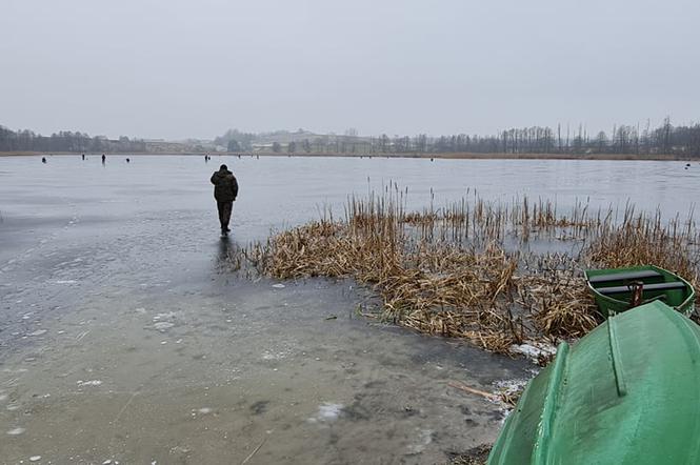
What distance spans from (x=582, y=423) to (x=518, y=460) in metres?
0.31

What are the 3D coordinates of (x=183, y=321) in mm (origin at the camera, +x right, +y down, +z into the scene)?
(-2107, 1127, 6332)

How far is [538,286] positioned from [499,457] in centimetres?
608

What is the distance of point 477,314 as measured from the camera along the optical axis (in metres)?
6.55

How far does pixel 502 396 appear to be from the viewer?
175 inches

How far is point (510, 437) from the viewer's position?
7.63ft

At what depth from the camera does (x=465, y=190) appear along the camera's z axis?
25438mm

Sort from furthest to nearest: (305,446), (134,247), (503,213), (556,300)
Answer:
(503,213) → (134,247) → (556,300) → (305,446)

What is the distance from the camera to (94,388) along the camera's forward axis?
177 inches

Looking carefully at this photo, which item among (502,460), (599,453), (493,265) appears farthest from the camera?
(493,265)

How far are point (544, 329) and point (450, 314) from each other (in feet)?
3.78

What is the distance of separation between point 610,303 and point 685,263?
3.57 metres

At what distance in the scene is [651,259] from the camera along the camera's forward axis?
850 centimetres

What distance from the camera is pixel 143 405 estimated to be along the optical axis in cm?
422

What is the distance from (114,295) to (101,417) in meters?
3.72

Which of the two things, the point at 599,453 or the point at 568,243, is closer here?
the point at 599,453

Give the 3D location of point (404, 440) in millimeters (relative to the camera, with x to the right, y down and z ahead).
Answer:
(410, 1557, 3744)

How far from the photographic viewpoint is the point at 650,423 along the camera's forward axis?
1.78 meters

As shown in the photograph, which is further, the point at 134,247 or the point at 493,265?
the point at 134,247

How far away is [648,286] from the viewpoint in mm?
6121

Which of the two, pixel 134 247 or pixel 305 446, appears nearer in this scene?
pixel 305 446

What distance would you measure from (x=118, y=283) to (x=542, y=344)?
6402mm

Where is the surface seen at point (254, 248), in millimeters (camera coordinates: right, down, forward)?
(-2010, 342, 10484)
